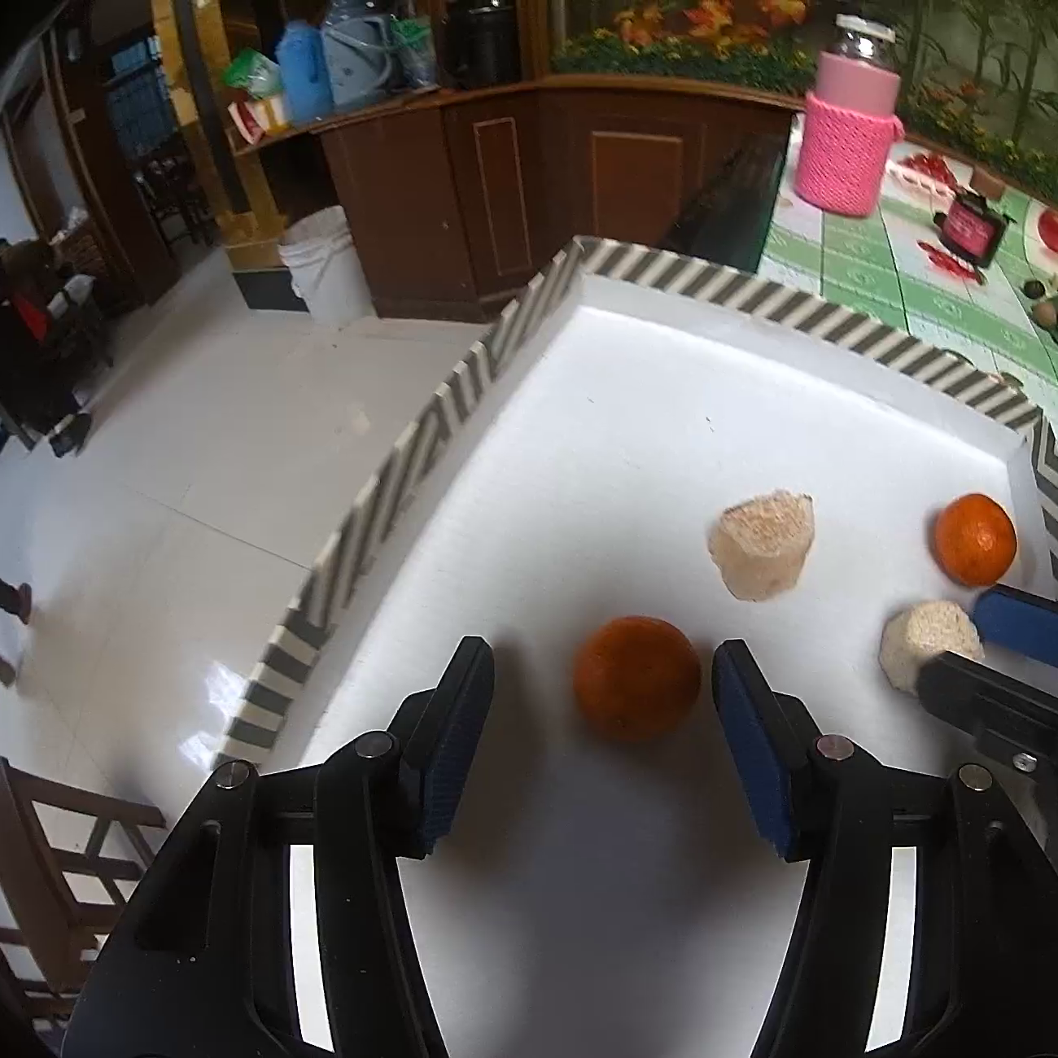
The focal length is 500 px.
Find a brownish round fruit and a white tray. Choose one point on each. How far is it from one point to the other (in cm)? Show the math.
Brownish round fruit: pixel (636, 677), depth ≈ 10.9 cm
White tray: pixel (605, 905), depth ≈ 10.1 cm
Offset across the image ≈ 6.2 cm
Depth offset = 10.9 − 10.1 = 0.8 cm
Total distance = √(offset across the image² + depth offset²) = √(6.2² + 0.8²) = 6.3 cm
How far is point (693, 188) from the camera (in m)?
1.03
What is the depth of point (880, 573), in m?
0.15
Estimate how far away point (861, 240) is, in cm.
30.6
